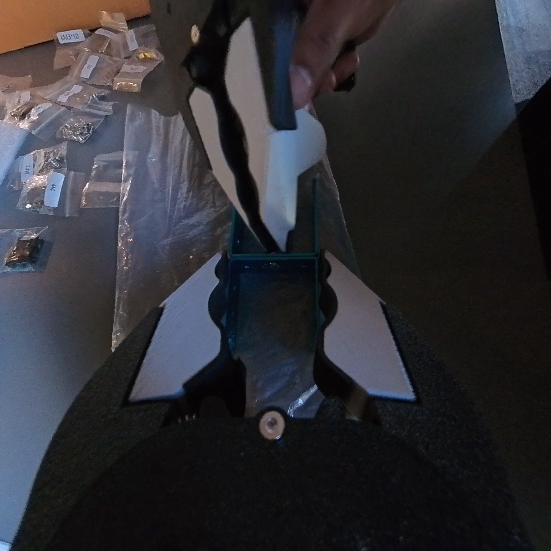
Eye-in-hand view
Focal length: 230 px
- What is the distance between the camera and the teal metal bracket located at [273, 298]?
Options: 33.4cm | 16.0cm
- 16.0cm
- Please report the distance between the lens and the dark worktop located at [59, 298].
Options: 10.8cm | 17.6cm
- 17.6cm
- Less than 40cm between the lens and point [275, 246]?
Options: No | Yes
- Yes
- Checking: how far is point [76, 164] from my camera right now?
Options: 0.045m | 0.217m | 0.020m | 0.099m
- 0.217m
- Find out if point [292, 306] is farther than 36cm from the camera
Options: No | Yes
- No
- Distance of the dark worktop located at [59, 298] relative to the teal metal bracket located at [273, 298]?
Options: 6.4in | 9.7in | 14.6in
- 6.4in
